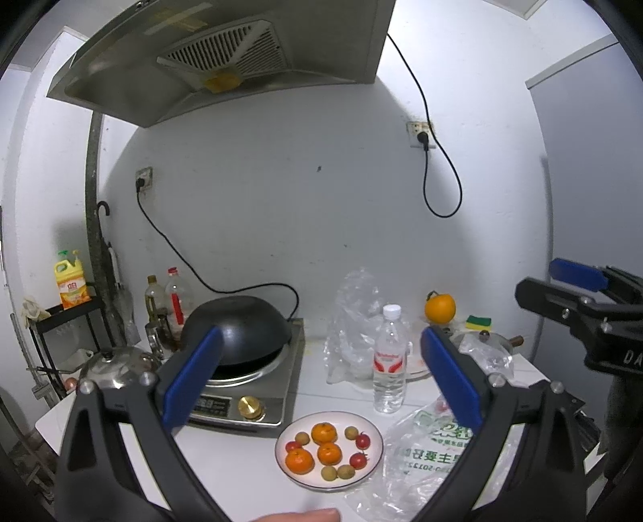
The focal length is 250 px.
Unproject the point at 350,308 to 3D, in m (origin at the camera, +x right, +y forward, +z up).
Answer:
(0.067, 0.517, -0.105)

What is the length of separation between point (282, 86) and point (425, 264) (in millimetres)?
744

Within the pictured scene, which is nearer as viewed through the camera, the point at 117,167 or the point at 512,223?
the point at 512,223

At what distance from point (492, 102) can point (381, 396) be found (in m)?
1.02

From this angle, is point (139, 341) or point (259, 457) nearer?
point (259, 457)

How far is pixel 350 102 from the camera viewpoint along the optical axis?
664mm

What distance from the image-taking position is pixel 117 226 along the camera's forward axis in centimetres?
78.7

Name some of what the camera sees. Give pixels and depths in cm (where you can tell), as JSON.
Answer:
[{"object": "upturned black wok", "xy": [240, 321], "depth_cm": 53.9}, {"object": "grey range hood", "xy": [225, 60], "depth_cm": 45.8}, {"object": "yellow-green sponge", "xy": [478, 322], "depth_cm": 67.7}, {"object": "single large orange", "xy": [440, 308], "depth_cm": 63.2}, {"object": "printed clear plastic bag", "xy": [418, 461]}, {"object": "silver induction cooker", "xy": [257, 394], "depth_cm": 40.9}]

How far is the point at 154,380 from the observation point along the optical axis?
64mm

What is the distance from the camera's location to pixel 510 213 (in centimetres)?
67.2

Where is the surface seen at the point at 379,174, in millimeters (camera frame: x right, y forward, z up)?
(181, 696, 255)

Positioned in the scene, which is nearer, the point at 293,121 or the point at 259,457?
the point at 259,457

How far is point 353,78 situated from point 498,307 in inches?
37.21

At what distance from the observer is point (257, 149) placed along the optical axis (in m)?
0.71

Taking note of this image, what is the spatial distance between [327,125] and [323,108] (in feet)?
0.21

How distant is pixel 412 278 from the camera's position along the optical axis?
2.418 feet

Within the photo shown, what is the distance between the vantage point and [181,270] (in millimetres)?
791

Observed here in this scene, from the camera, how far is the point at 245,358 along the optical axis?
493 mm
